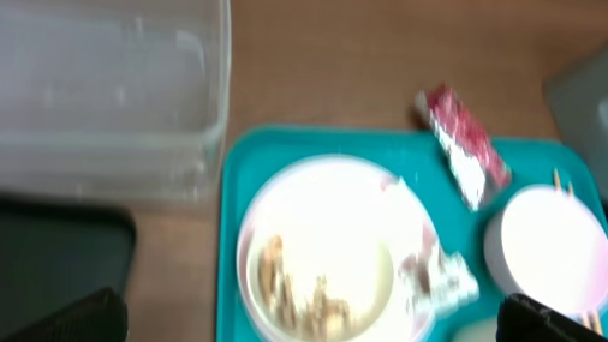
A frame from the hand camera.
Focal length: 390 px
Measured in 3D, the distance from the spot at [423, 151] to the spot at [445, 42] is 0.166 m.
Between the spot at [423, 151] and the spot at [148, 173], the one closer to the camera is the spot at [148, 173].
The camera is separated from the spot at [543, 273] by 0.354 m.
